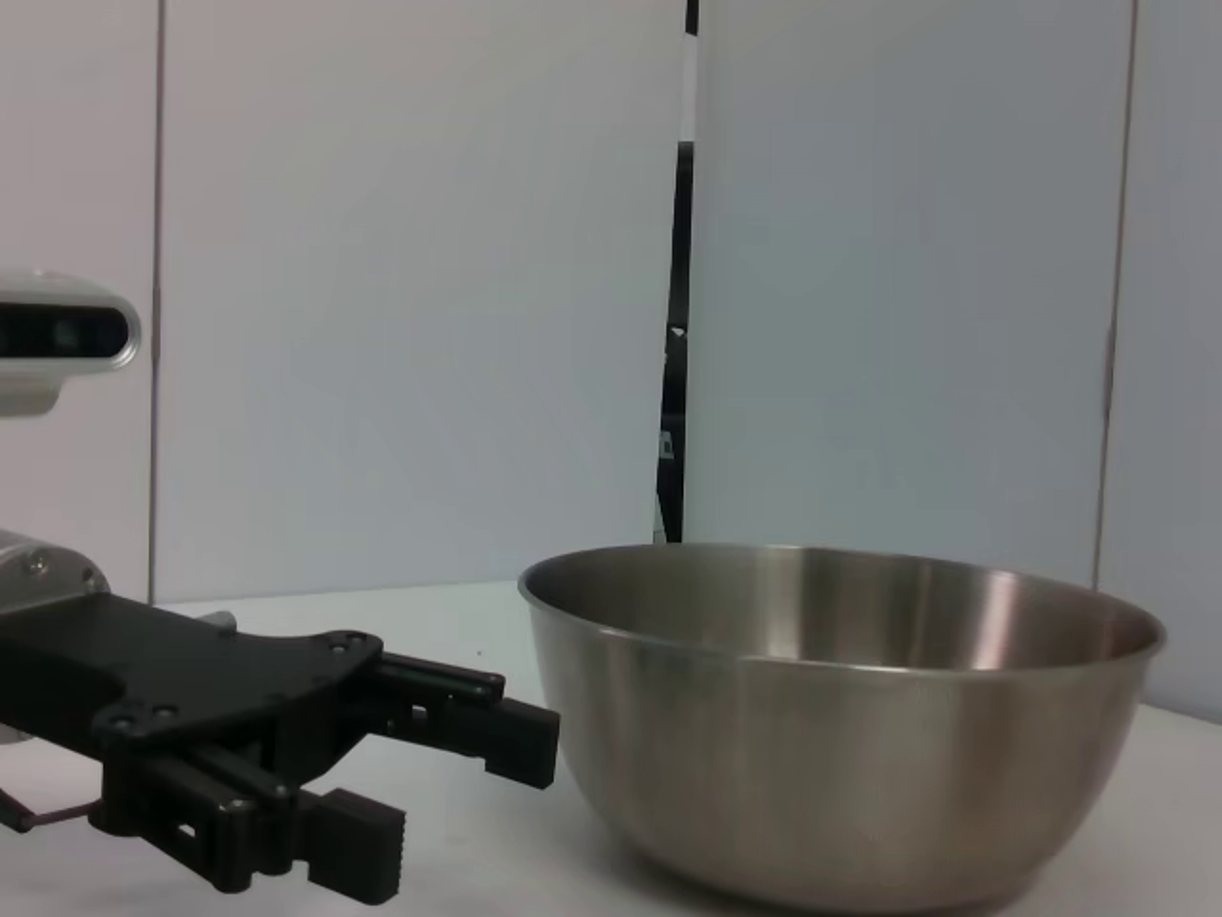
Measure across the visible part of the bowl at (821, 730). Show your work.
Actual size ~ 16.9 cm
Opposite edges: (549, 704), (1115, 757)
Size in the image = sqrt((1115 - 549)**2 + (757 - 704)**2) = 568 px
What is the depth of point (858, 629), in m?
0.480
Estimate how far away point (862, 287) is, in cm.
82.8
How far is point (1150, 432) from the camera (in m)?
0.648
